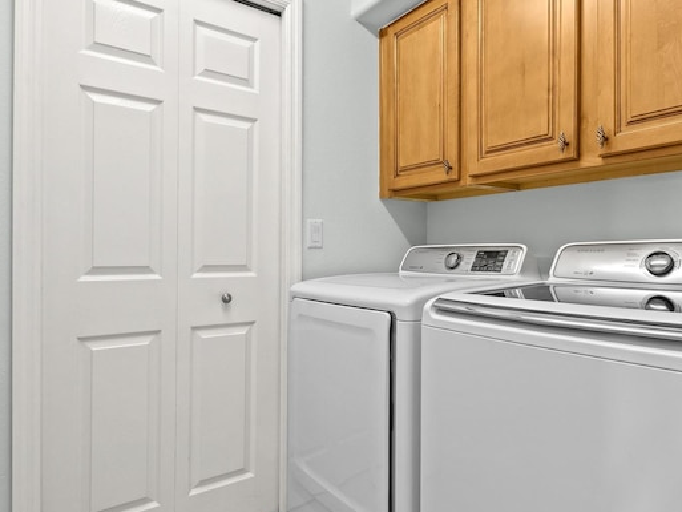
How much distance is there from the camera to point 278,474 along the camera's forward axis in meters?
1.89

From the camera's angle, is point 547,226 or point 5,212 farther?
point 547,226

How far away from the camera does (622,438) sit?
80cm

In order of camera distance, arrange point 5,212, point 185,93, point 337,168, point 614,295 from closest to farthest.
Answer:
1. point 614,295
2. point 5,212
3. point 185,93
4. point 337,168

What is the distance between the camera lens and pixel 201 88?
1718mm

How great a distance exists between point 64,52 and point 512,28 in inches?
56.0

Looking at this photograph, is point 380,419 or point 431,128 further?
point 431,128

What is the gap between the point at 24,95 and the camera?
1.41 m

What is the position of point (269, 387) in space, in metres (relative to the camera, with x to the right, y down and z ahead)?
(-0.28, 0.52, 1.88)

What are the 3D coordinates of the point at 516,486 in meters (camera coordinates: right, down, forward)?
(0.37, 0.48, 0.97)

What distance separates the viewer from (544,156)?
4.73 ft

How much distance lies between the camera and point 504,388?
0.99 metres

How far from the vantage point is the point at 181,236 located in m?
1.69

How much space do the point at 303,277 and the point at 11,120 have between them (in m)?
1.06

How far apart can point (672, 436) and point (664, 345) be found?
0.49ft

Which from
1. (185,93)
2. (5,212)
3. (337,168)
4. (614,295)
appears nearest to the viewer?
(614,295)

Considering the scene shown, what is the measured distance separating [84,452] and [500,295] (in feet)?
4.49

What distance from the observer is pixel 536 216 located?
1824 millimetres

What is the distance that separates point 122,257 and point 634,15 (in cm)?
169

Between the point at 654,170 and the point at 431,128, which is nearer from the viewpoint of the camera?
the point at 654,170

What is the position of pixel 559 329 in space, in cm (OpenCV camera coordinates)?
(44, 15, 92)

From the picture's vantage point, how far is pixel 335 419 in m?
1.50

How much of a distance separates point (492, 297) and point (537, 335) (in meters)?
0.20
